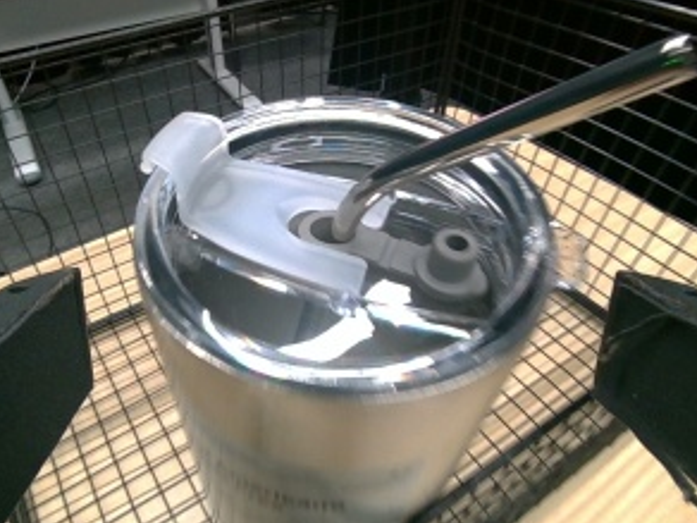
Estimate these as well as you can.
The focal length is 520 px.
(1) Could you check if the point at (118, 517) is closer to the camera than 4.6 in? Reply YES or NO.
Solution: NO.
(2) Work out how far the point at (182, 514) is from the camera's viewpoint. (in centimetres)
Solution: Maybe 24.5 cm.
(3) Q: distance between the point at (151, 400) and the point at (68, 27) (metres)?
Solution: Estimated: 1.700 m.
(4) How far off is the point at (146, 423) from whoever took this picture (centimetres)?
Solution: I'd estimate 27.9 cm.
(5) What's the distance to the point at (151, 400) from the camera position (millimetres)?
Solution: Approximately 290 mm.
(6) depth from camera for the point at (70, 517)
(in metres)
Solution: The point at (70, 517) sits about 0.239 m away.
